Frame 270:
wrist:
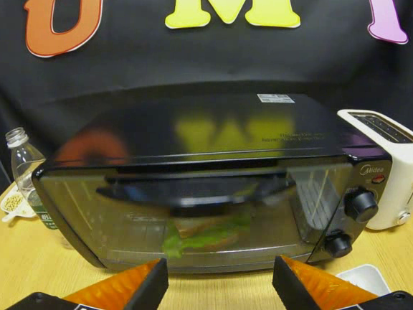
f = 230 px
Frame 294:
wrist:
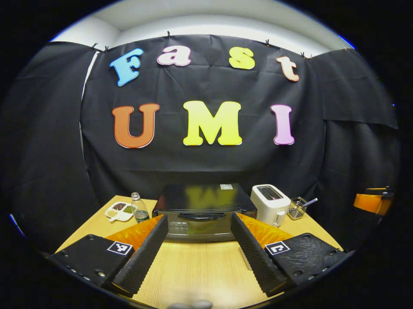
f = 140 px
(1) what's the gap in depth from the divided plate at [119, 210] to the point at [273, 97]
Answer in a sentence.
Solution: Along the optical axis, the point at [273, 97] lies beyond the divided plate at [119, 210] by 24 centimeters.
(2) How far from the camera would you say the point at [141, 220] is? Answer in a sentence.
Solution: The distance from the camera to the point at [141, 220] comes out to 39 centimeters.
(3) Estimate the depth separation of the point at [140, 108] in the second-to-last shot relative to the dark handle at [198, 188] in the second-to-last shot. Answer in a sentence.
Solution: Compared with the dark handle at [198, 188] in the second-to-last shot, the point at [140, 108] in the second-to-last shot is farther from the lens by 13 centimeters.
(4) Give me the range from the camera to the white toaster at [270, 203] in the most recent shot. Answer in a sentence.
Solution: In camera coordinates, the white toaster at [270, 203] in the most recent shot has a depth of 43 centimeters.
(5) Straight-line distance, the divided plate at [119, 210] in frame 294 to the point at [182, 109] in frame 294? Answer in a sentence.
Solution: Measured point to point, the divided plate at [119, 210] in frame 294 and the point at [182, 109] in frame 294 are 67 centimeters apart.
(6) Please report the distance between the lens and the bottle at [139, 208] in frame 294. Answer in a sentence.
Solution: Seen from the camera, the bottle at [139, 208] in frame 294 lies at a depth of 39 centimeters.
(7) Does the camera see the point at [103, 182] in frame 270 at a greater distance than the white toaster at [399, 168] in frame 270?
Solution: no
